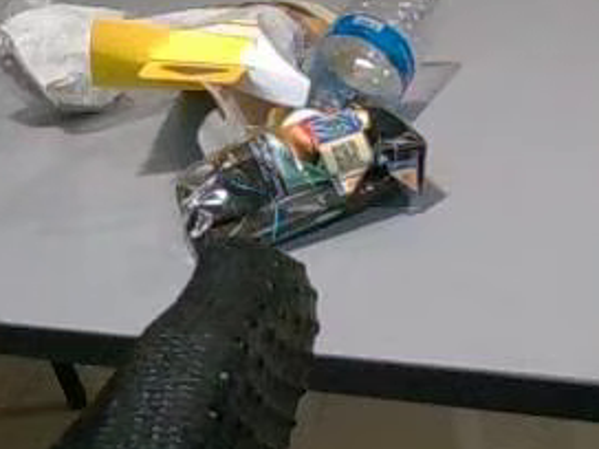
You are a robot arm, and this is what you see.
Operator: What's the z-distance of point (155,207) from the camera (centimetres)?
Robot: 39.6 cm
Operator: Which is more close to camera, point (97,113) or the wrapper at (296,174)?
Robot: the wrapper at (296,174)
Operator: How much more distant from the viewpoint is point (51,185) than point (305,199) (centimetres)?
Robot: 11.5 cm
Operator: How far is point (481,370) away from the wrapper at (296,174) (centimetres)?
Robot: 11.8 cm
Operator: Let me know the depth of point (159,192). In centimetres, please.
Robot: 41.1 cm
